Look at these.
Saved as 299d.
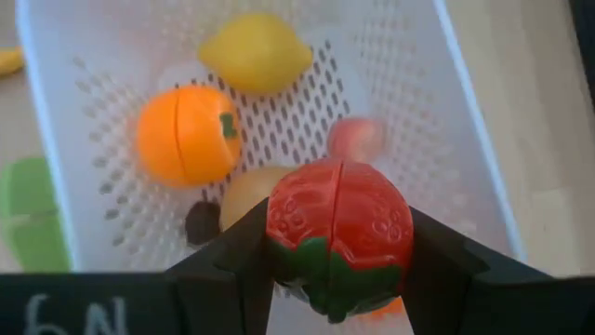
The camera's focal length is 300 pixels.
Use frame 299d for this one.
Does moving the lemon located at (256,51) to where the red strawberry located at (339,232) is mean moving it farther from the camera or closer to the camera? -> closer
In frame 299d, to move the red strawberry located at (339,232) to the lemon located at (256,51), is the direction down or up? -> up
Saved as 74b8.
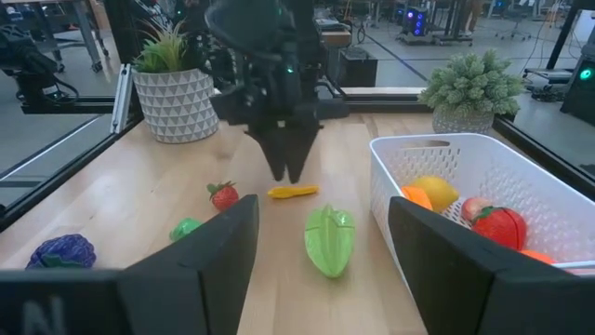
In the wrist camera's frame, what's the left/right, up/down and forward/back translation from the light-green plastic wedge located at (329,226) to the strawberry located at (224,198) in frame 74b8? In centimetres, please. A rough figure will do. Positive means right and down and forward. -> [-12, -2, 7]
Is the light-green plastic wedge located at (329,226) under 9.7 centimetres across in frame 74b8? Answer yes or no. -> Yes
